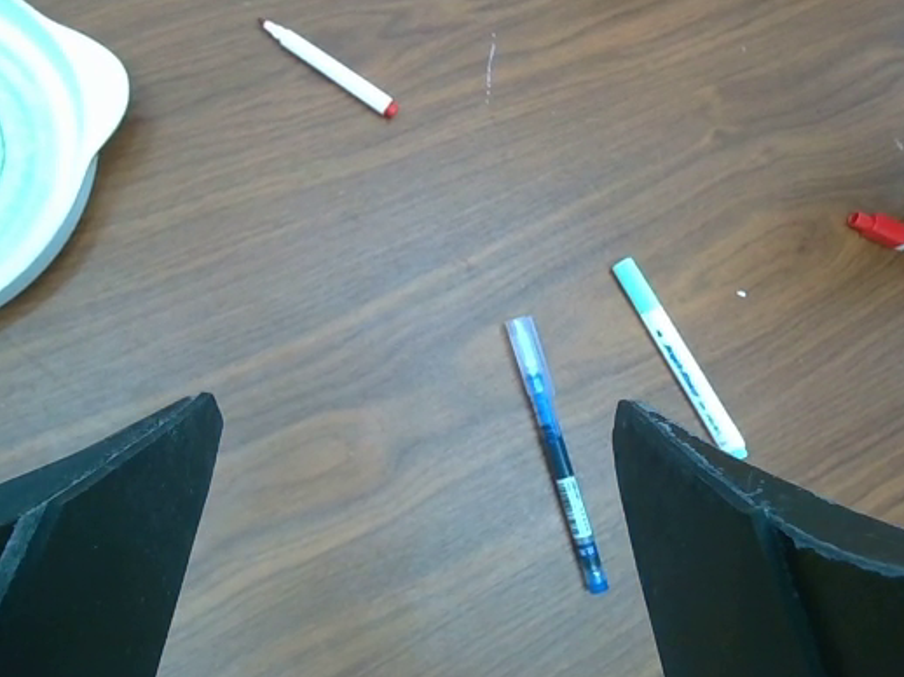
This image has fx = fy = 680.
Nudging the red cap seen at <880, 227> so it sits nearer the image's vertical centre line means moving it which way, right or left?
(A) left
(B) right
A
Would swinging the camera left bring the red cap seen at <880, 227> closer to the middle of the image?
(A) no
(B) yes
A
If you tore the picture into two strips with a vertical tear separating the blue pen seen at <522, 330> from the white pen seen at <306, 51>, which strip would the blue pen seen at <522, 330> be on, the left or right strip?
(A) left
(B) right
B
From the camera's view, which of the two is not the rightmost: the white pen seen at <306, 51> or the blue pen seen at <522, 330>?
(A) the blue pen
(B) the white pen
B
